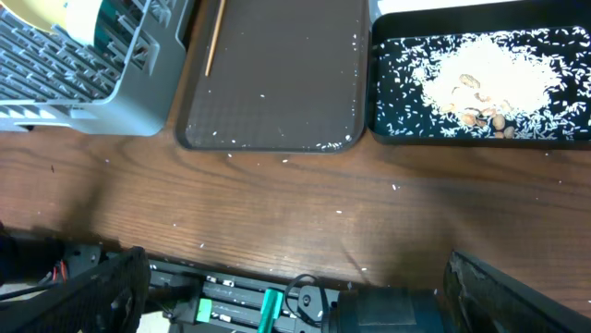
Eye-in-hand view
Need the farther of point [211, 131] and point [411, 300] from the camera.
point [211, 131]

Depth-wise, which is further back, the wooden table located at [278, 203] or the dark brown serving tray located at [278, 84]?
the dark brown serving tray

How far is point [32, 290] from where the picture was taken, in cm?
41.0 cm

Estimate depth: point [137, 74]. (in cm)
45.0 cm

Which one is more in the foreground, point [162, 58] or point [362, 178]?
point [362, 178]

